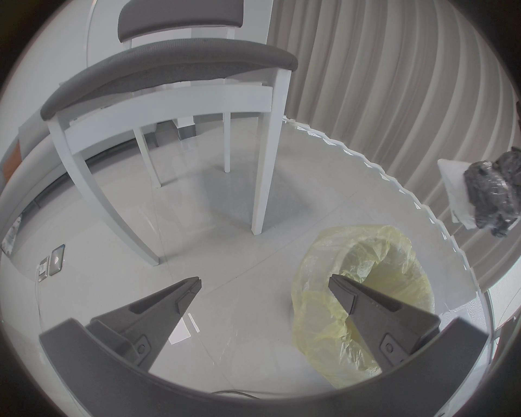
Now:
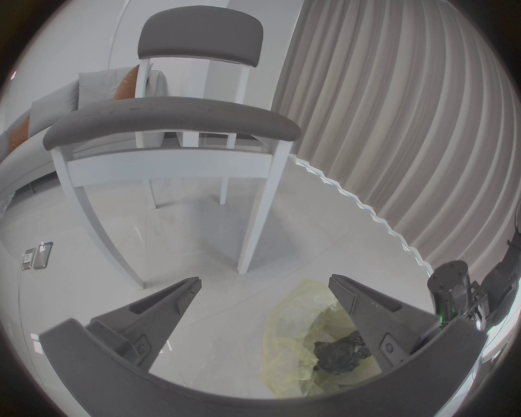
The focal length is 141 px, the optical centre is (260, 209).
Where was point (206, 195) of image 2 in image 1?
[209, 166]
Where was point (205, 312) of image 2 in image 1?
[223, 277]
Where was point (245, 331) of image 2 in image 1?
[266, 292]
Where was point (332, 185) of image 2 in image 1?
[336, 145]
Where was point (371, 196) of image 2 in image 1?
[379, 154]
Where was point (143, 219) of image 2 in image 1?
[150, 199]
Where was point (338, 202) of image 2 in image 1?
[346, 160]
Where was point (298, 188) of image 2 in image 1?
[303, 150]
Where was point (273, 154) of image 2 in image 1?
[273, 86]
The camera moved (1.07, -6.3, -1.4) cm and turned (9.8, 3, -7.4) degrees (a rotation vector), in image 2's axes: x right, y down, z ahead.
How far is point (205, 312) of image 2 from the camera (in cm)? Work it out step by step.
Same point in image 1: (223, 277)
Lens distortion: too large to triangulate
Estimated depth ≈ 32.7 cm
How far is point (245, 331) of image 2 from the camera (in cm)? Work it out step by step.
Same point in image 1: (266, 292)
Lens distortion: too large to triangulate
Estimated depth ≈ 31.2 cm
